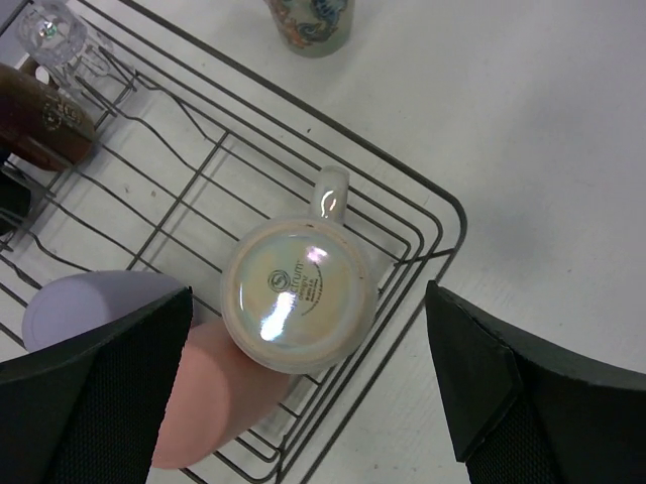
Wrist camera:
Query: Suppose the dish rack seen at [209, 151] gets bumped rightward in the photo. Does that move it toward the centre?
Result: yes
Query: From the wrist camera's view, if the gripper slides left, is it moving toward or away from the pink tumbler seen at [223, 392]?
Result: toward
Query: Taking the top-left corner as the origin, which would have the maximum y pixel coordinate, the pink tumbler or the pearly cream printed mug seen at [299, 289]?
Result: the pink tumbler
